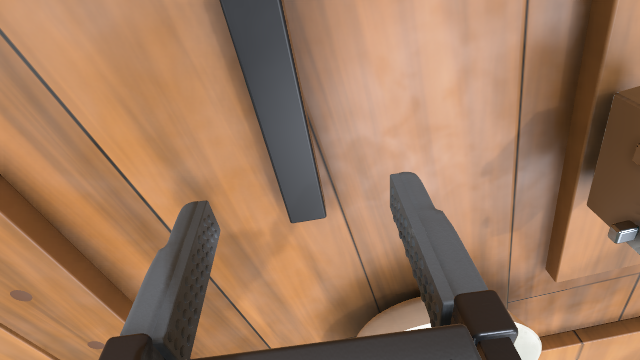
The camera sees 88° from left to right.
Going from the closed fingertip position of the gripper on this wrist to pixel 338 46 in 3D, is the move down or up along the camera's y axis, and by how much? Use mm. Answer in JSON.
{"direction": "up", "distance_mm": 87}

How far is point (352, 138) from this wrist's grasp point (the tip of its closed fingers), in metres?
0.113

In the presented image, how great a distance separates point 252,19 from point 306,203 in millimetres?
123

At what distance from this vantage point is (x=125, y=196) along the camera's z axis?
0.816 feet

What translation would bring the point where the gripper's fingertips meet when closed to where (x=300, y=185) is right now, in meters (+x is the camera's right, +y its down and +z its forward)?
(-0.006, -0.005, 0.094)

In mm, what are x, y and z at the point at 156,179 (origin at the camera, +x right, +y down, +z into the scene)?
(-119, 0, 241)

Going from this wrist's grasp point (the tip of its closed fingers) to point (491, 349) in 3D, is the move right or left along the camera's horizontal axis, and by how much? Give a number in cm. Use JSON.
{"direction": "right", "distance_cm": 4.4}

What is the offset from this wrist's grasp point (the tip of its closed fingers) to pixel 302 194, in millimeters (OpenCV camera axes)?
(-5, 1, 99)

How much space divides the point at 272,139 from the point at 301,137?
1.7 centimetres

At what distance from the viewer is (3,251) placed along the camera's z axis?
0.802 ft

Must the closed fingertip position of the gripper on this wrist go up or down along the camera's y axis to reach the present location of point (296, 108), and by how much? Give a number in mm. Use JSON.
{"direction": "up", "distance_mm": 49}

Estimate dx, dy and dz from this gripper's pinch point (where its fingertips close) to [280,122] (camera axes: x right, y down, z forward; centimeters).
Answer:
(-1.6, -4.2, 6.2)

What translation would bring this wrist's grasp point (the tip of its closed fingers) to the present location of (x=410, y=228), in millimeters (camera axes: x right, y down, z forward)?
(35, 6, -27)

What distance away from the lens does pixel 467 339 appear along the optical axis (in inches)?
2.46

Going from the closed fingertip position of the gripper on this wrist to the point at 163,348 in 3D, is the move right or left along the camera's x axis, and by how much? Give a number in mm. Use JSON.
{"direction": "left", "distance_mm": 32}

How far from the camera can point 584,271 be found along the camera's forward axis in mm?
315

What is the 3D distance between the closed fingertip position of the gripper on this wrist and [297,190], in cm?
9.7

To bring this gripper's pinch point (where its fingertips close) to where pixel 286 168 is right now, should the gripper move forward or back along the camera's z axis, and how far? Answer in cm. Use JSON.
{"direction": "forward", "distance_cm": 8.3}

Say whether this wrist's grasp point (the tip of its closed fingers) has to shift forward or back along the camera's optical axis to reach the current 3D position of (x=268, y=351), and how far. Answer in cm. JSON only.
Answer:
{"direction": "back", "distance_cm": 6.4}

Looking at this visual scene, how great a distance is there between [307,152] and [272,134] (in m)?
0.025
